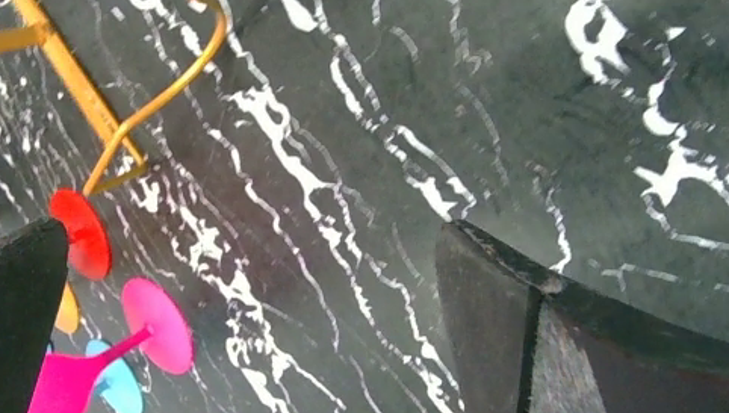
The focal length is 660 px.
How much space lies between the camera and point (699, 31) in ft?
0.660

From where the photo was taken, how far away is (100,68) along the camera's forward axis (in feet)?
1.256

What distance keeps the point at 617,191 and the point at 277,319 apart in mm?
207

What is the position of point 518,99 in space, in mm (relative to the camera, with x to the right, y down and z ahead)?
(54, -39, 241)

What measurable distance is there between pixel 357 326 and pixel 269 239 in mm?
64

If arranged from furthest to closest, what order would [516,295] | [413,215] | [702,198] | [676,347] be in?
1. [413,215]
2. [702,198]
3. [516,295]
4. [676,347]

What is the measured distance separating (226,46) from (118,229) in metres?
0.189

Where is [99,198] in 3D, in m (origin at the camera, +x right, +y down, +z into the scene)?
(-0.187, -0.005, 0.444)

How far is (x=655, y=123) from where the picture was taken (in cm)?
21.9

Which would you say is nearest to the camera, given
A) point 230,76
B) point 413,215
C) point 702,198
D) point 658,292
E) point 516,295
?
point 516,295

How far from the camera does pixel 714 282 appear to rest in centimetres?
22.9

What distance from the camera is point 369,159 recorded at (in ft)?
0.954

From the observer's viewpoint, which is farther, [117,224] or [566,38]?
[117,224]

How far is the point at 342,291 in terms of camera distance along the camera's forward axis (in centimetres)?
33.4

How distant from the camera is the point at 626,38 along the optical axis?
0.213m

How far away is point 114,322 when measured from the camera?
1.637 ft

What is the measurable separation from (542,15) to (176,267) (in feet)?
0.929

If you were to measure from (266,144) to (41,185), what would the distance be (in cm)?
26.4

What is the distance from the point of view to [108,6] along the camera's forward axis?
0.356 meters

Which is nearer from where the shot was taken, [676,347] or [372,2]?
[676,347]

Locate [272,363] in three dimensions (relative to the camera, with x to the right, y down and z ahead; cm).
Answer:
(-5.6, 9.3, 39.5)

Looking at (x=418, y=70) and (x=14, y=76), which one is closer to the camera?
(x=418, y=70)

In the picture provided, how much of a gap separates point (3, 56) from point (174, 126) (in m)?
0.192
